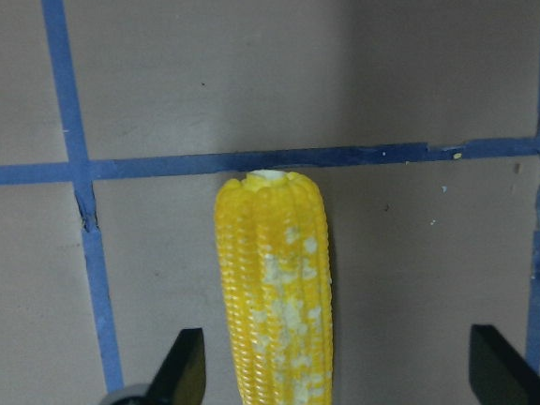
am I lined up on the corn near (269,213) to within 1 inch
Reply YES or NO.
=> NO.
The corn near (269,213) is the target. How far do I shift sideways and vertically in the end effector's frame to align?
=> 2.5 centimeters left, then 4.2 centimeters up.
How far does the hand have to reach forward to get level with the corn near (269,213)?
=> Roughly 2.4 centimeters.
